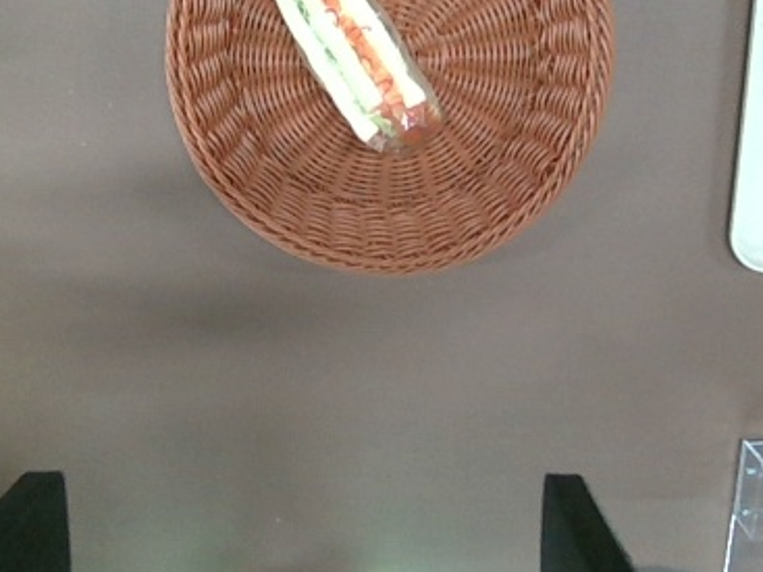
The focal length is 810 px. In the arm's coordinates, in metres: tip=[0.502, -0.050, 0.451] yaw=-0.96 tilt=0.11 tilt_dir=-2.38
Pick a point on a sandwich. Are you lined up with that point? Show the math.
Sandwich: at (352, 44)
Spot straight below the gripper: (341, 135)
Gap right in the picture ≈ 0.009 m
Gap up in the picture ≈ 0.069 m
Picture right, in the arm's axes = (cos(yaw), sin(yaw)) = (cos(-0.96), sin(-0.96)) = (0.574, -0.819)
Picture up, in the arm's axes = (-sin(yaw), cos(yaw)) = (0.819, 0.574)
Move = gap right × picture right + gap up × picture up = 0.009 × (0.574, -0.819) + 0.069 × (0.819, 0.574) = (0.062, 0.032) m
Target = tip + move = (0.502, -0.050) + (0.062, 0.032) = (0.564, -0.018) m
Length of the move = √(0.062² + 0.032²) = 0.070 m
Lined up (within 0.02 m)? 0.070 ≥ 0.02, so no
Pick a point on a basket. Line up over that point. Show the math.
Basket: at (533, 163)
Spot straight below the gripper: (341, 135)
Gap right in the picture ≈ 0.137 m
Gap up in the picture ≈ -0.018 m
Picture right, in the arm's axes = (cos(yaw), sin(yaw)) = (cos(-0.96), sin(-0.96)) = (0.574, -0.819)
Picture up, in the arm's axes = (-sin(yaw), cos(yaw)) = (0.819, 0.574)
Move = gap right × picture right + gap up × picture up = 0.137 × (0.574, -0.819) + (-0.018) × (0.819, 0.574) = (0.064, -0.123) m
Target = tip + move = (0.502, -0.050) + (0.064, -0.123) = (0.566, -0.173) m
Length of the move = √(0.064² + (-0.123)²) = 0.139 m
Lined up to begin with (within 0.02 m)? 0.139 ≥ 0.02, so no
